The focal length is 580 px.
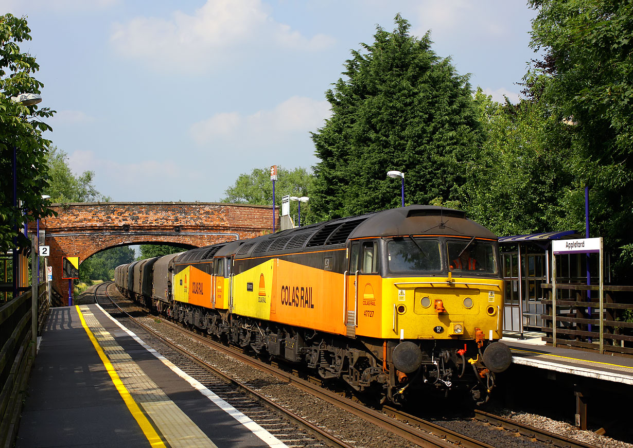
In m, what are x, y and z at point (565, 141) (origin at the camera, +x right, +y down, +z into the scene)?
(7.10, -2.36, 16.55)

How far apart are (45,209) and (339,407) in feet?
23.7

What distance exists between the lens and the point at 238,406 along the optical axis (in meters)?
9.84

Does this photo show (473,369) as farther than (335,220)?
No

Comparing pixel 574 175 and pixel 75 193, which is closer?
pixel 574 175

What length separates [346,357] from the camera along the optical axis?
10.2 m

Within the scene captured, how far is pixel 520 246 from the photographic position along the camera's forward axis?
1534 centimetres

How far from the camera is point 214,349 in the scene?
1798 centimetres

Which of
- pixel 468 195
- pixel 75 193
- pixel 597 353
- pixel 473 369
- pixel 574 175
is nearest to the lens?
pixel 473 369

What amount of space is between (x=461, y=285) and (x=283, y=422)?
347cm

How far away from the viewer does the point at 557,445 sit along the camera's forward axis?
7.99 m

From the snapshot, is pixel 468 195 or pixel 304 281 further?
pixel 468 195

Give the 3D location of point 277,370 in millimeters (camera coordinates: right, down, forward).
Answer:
(-894, 3332, 13195)

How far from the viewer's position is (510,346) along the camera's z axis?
1180cm

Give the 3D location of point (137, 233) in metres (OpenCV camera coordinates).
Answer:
(-11.62, 0.60, 37.75)

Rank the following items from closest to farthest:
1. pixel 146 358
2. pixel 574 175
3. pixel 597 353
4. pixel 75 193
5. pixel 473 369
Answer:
pixel 473 369 < pixel 597 353 < pixel 146 358 < pixel 574 175 < pixel 75 193

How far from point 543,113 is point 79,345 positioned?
15765 millimetres

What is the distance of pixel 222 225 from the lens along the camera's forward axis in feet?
126

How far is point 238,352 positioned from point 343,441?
9701 mm

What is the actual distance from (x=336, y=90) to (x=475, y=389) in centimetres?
2891

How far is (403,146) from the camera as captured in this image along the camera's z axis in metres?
28.6

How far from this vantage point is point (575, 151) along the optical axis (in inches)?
604

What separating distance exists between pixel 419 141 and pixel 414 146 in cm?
39
